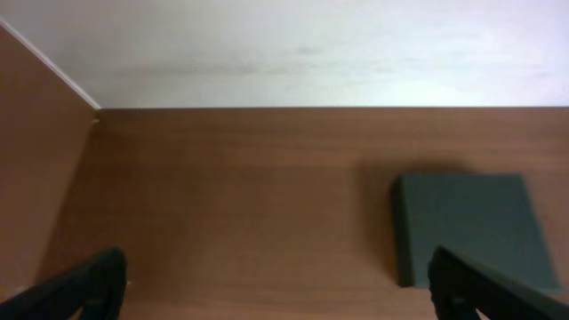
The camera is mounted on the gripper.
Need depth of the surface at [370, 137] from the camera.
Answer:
approximately 629 mm
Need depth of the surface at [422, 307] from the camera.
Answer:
approximately 485 mm
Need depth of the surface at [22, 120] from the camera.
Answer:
approximately 537 mm
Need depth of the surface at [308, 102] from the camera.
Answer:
approximately 665 mm
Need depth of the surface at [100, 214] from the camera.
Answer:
approximately 598 mm
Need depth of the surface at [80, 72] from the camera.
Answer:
approximately 606 mm
